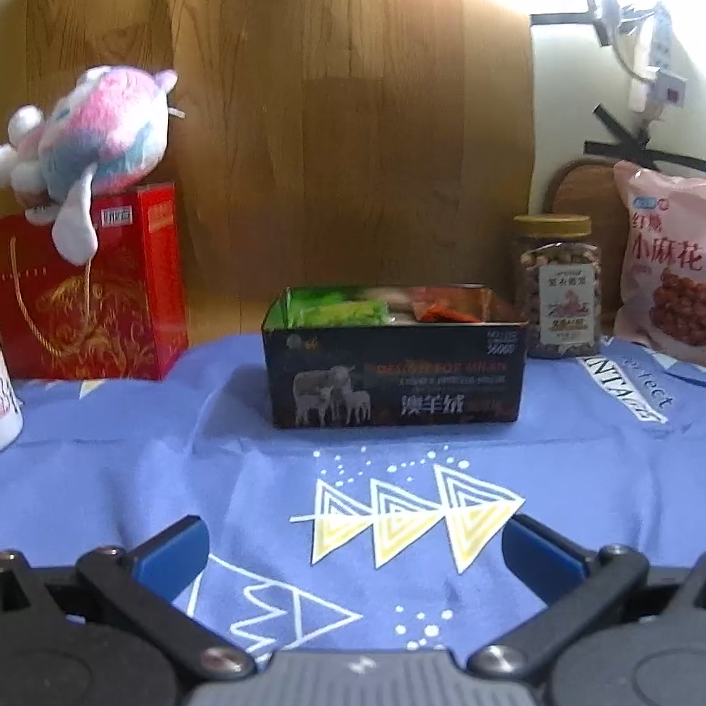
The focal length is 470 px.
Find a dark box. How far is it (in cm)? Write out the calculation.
Pixel: (417, 371)
Opposite edges: (266, 358), (525, 353)
Size in pixels = sqrt((525 - 266)**2 + (358 - 353)**2) = 259 px
True size ~ 19.2 cm
Distance from the camera = focal length * true size / size in pixels = 470 * 19.2 / 259 = 34.8 cm
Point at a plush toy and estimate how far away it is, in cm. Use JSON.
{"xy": [103, 139], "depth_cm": 30.4}
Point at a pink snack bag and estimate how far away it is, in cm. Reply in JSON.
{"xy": [700, 246], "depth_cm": 38.8}
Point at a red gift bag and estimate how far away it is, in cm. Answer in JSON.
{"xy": [110, 317], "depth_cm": 40.3}
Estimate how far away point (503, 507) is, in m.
0.276
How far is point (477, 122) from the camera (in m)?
0.428
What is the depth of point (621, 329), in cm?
51.9
